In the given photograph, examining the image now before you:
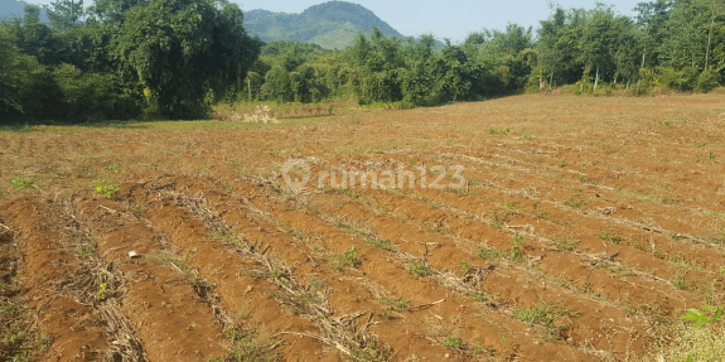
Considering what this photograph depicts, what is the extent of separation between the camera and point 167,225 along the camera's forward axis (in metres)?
7.07

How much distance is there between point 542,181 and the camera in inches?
359

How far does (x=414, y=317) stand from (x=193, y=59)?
20.7 metres

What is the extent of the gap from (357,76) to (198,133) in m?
16.9

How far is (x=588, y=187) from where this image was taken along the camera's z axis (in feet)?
28.3

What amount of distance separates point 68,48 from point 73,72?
2.87 metres

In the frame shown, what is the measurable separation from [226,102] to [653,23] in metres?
33.0

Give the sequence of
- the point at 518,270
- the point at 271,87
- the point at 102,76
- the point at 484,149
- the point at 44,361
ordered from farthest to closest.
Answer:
the point at 271,87 > the point at 102,76 > the point at 484,149 > the point at 518,270 > the point at 44,361

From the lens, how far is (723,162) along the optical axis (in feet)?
34.0

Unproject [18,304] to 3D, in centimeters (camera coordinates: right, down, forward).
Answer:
(-347, 124, 477)

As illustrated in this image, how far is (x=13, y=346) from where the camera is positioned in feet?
13.5

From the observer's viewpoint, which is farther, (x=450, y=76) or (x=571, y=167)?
(x=450, y=76)

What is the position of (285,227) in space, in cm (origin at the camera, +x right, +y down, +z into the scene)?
(-116, 70, 704)

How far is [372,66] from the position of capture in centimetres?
3134

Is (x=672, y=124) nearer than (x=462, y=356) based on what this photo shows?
No

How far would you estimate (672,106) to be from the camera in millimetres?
20076

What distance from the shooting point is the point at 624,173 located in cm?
954

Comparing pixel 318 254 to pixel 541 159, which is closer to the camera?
pixel 318 254

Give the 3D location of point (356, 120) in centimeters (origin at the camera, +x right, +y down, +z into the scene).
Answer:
(-27, -272, 2078)

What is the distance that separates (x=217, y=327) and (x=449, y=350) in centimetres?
217

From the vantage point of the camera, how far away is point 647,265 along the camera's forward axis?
5590 millimetres

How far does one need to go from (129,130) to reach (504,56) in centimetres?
3558

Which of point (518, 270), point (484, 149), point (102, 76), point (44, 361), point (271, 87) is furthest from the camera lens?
point (271, 87)
